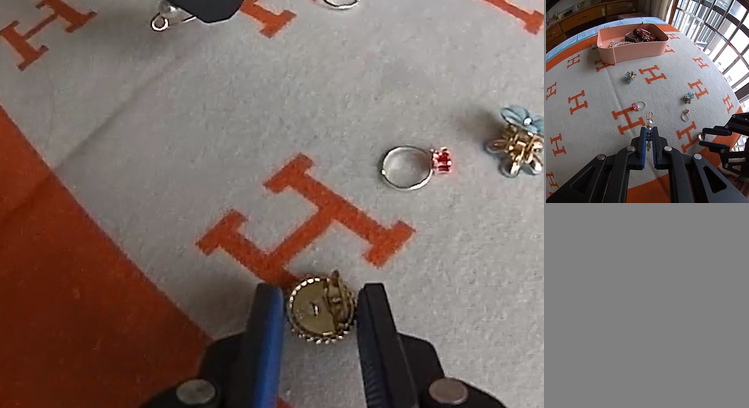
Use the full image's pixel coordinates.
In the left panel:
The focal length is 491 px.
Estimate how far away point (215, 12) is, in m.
0.154
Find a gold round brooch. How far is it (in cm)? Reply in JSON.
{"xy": [317, 312], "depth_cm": 12.8}
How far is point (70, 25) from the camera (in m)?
0.205
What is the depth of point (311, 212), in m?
0.149
